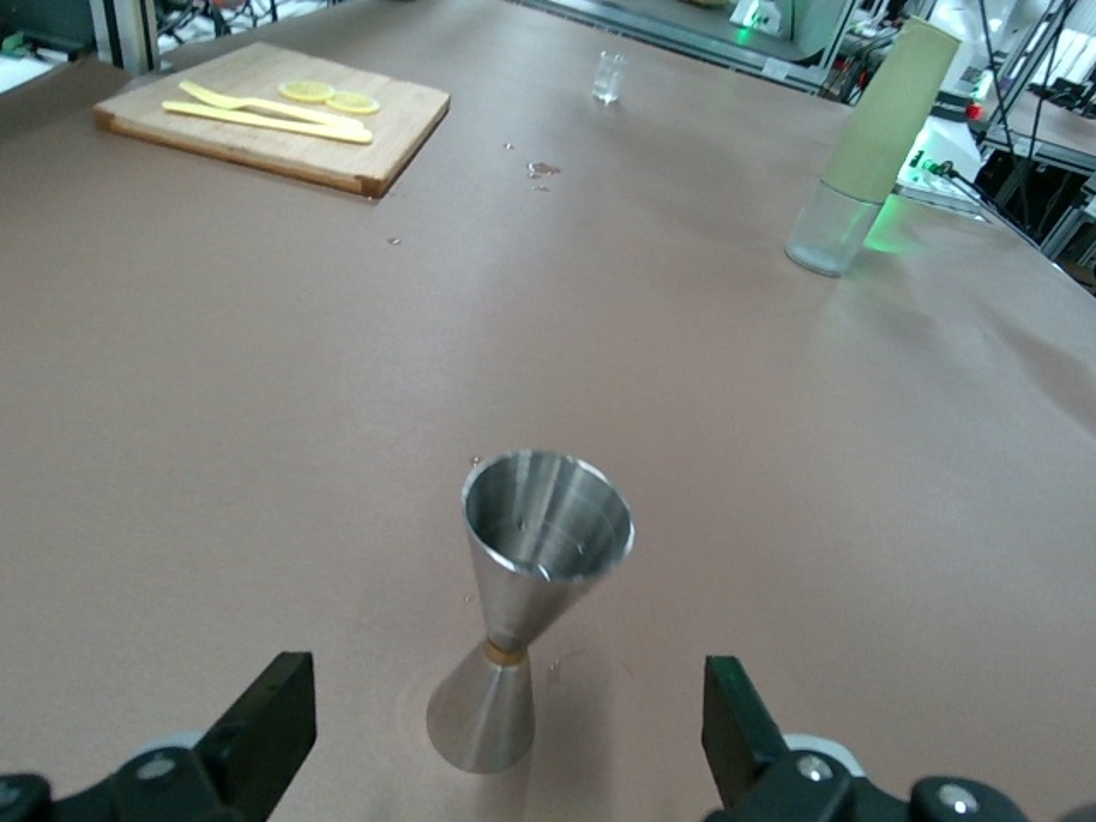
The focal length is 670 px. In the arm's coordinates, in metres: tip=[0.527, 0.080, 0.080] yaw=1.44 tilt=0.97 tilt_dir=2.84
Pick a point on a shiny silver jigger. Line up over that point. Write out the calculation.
Shiny silver jigger: at (545, 518)
Where the gripper would land: (463, 808)
Error right in the picture: about 0.008 m
Error up in the picture: about 0.051 m
Picture right, in the arm's axes = (cos(yaw), sin(yaw)) = (cos(1.44), sin(1.44)) = (0.130, 0.991)
Picture up, in the arm's axes = (-sin(yaw), cos(yaw)) = (-0.991, 0.130)
Move = error right * picture right + error up * picture up = 0.008 * (0.130, 0.991) + 0.051 * (-0.991, 0.130) = (-0.050, 0.015) m
New position = tip + move = (0.527, 0.080) + (-0.050, 0.015) = (0.477, 0.095) m
Length of the move = sqrt((-0.050)^2 + 0.015^2) = 0.052 m
Lined up before moving (within 0.02 m)? 0.052 >= 0.02, so no
